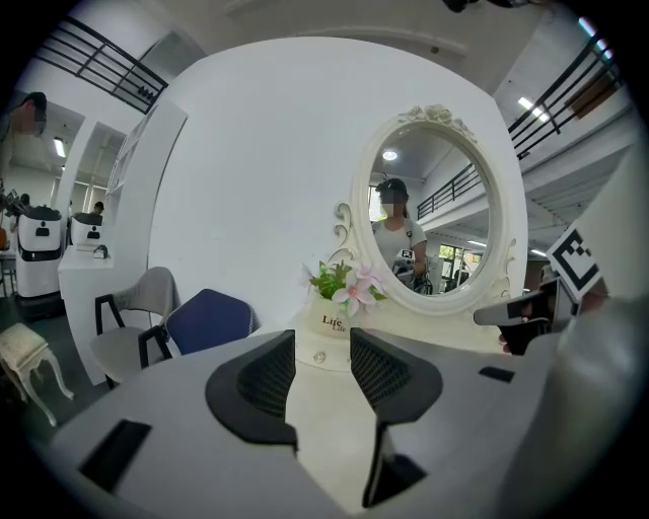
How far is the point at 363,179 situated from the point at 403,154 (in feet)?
0.647

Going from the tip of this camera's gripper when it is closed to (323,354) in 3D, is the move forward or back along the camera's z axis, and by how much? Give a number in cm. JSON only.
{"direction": "forward", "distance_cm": 19.5}

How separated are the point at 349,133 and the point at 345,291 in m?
0.504

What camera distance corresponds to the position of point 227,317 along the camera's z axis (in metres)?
0.472

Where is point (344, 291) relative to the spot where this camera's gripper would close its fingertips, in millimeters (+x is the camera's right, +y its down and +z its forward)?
(27, 1, 131)

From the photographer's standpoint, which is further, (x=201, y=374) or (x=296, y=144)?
(x=296, y=144)

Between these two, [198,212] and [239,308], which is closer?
[239,308]

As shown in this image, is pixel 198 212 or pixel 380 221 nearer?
pixel 380 221

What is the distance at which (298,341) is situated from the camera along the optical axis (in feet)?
1.060

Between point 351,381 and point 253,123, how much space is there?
974 mm

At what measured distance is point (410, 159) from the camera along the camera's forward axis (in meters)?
0.418

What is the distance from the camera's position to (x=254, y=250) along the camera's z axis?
1.653ft

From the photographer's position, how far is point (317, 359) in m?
0.305

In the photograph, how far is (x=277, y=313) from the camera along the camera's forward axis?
491mm

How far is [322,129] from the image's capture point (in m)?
0.445

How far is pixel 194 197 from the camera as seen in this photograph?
1.918ft

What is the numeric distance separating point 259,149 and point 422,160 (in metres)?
0.597

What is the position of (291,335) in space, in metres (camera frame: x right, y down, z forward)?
(-0.020, 0.050, 0.092)

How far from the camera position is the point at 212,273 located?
0.551 m

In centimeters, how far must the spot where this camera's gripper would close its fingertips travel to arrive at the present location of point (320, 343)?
23.7

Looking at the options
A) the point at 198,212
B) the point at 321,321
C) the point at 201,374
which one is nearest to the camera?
the point at 201,374

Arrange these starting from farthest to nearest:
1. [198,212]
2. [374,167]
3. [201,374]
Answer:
[198,212] > [374,167] > [201,374]

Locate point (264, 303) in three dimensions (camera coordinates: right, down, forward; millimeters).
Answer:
(-202, 160, 502)

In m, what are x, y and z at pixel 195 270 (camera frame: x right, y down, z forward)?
(-0.575, 0.057, 0.576)

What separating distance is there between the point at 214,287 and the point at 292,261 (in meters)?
0.376

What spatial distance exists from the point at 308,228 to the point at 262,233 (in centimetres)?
16.7

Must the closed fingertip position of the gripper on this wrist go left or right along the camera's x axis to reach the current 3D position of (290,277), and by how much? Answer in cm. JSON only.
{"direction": "left", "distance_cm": 10.9}
